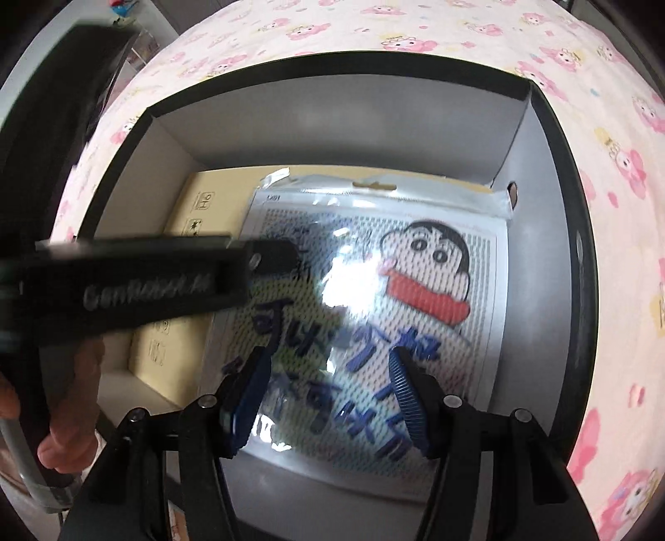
Could you estimate how far point (508, 450) is from the camera? Give it in cm.
Answer:
5.0
How far is point (460, 217) from me, looking through this camera? Give it in cm.
Answer:
12.7
i need the depth for point (421, 471)
Give it in cm.
Answer:
10.2
How far does the camera sit from point (242, 157)? Give it in cm.
Answer:
21.5
What distance separates point (486, 397) from the camera? Give it in cm.
Answer:
10.4
Between point (324, 73) and point (460, 217), how far is it? Give it in cm.
Answer:
11.9
